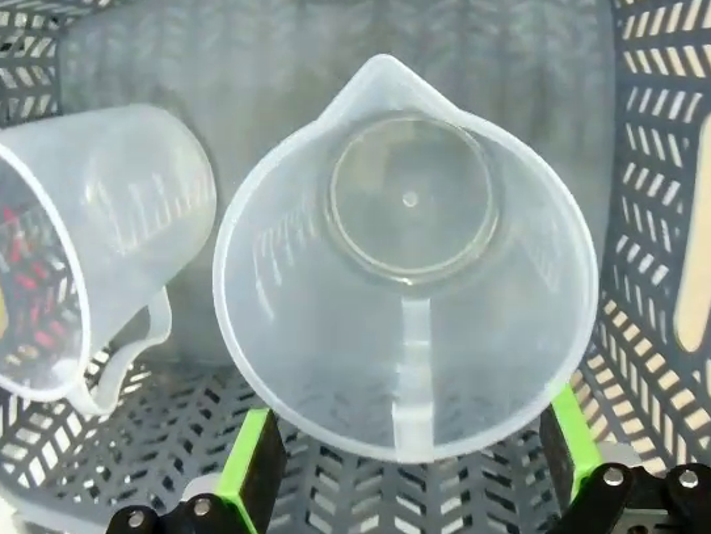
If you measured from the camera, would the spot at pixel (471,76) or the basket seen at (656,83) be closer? The basket seen at (656,83)
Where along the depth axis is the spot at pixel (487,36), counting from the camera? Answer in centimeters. 18.6 cm
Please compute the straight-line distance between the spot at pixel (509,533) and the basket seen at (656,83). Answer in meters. 0.182 m
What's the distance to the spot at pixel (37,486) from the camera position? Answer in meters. 0.172 m
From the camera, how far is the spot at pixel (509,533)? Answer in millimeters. 150 mm
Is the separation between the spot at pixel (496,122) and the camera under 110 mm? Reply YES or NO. NO
